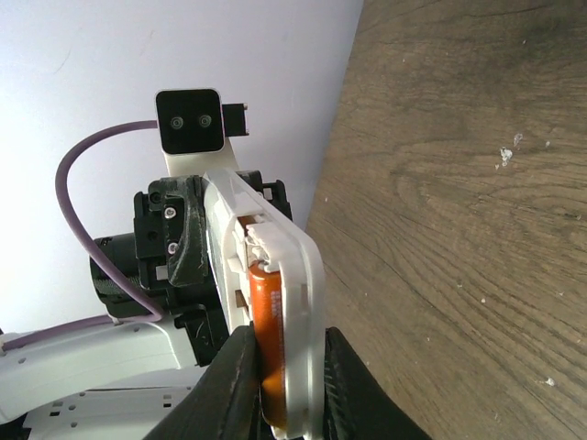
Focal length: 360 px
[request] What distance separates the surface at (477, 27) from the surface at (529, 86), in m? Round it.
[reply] Approximately 0.09 meters.
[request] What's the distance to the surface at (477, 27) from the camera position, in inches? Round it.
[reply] Approximately 13 inches.
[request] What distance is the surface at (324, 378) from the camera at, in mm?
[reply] Approximately 78 millimeters.
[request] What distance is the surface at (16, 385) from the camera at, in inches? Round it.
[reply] Approximately 11 inches.
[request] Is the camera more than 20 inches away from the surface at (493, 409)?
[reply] No.
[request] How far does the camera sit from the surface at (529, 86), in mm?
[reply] Approximately 268 millimeters.
